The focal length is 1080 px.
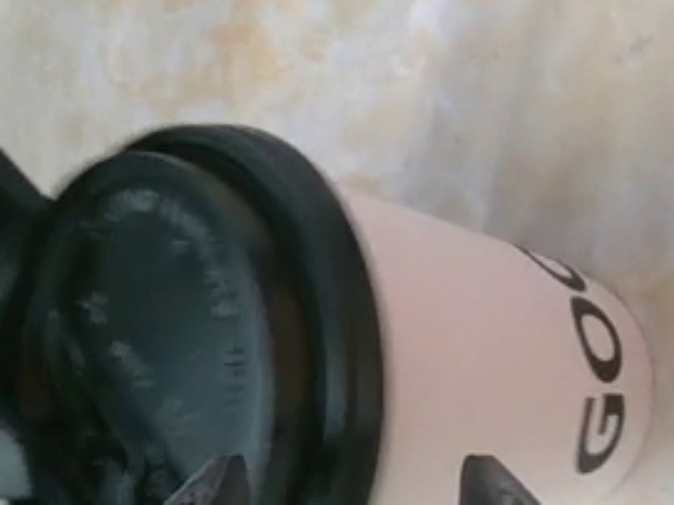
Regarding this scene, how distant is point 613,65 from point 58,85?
10.84 inches

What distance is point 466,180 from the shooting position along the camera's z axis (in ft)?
0.955

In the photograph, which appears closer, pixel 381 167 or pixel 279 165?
pixel 279 165

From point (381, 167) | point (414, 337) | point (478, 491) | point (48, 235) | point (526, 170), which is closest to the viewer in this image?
point (478, 491)

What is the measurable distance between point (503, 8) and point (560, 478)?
0.436 ft

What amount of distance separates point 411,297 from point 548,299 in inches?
2.01

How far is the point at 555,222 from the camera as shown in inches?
10.53

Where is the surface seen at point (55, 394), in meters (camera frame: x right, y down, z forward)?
(-0.049, 0.025, 0.189)

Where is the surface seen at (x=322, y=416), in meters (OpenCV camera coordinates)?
(-0.002, 0.025, 0.159)

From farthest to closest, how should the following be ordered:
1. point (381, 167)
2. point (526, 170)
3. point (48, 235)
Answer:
1. point (381, 167)
2. point (526, 170)
3. point (48, 235)

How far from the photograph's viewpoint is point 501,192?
0.282 m

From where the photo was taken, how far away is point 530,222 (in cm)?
27.3

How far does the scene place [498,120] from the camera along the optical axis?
0.285 m

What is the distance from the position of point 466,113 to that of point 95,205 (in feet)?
0.449

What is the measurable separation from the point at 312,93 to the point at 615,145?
11.5 cm

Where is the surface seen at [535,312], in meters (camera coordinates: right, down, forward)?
(0.039, 0.012, 0.206)

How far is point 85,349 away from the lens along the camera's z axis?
0.185 meters

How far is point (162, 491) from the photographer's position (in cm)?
17.1

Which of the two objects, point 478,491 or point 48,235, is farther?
point 48,235

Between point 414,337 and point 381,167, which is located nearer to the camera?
point 414,337

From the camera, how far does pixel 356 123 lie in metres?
0.326

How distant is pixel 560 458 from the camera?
0.692 feet

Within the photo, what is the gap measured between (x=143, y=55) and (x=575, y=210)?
213 mm
